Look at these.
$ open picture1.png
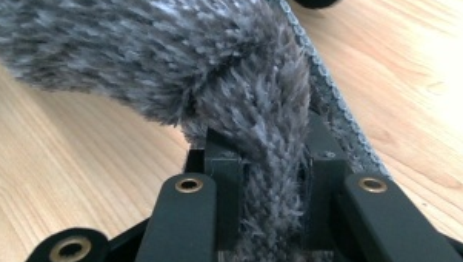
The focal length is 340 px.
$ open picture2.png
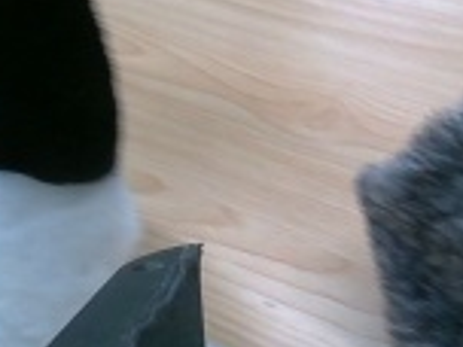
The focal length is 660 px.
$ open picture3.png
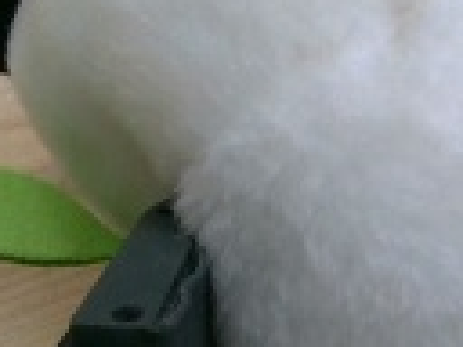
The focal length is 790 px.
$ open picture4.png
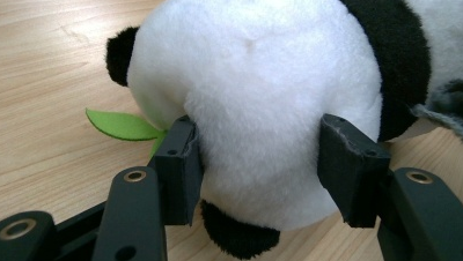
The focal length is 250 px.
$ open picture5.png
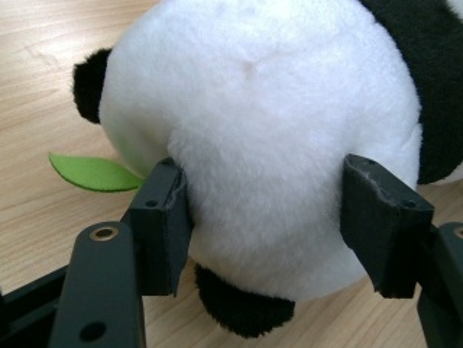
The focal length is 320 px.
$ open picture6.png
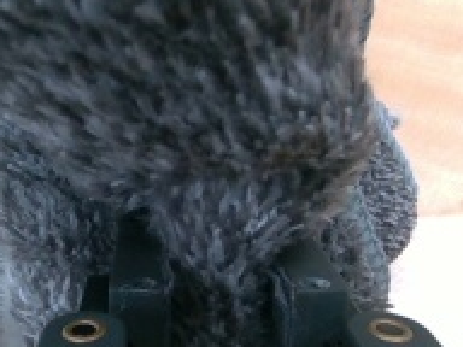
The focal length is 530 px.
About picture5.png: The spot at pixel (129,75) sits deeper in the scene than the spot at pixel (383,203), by 0.029 meters.
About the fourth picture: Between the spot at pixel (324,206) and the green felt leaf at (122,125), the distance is 0.138 meters.
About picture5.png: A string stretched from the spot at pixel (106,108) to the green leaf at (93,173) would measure 0.076 meters.
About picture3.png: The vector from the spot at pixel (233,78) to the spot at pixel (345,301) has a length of 0.026 meters.
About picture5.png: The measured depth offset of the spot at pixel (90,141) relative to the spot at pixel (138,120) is 0.088 meters.
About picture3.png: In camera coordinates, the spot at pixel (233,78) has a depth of 0.085 meters.
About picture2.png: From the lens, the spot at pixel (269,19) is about 0.327 meters away.
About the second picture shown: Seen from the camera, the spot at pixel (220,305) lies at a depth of 0.219 meters.
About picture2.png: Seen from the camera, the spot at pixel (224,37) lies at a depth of 0.325 meters.
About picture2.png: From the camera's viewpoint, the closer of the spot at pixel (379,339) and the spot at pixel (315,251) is the spot at pixel (379,339).
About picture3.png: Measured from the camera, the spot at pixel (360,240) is 0.077 meters away.
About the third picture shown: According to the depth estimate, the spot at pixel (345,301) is 0.078 meters from the camera.
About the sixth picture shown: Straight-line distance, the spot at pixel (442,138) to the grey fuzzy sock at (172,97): 0.140 meters.
